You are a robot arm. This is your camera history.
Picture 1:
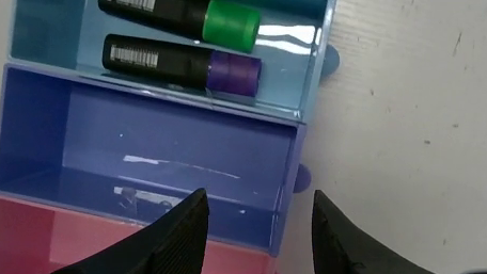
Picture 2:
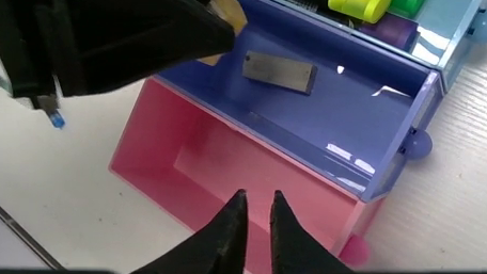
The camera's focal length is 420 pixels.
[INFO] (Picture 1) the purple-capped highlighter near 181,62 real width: 26 millimeters
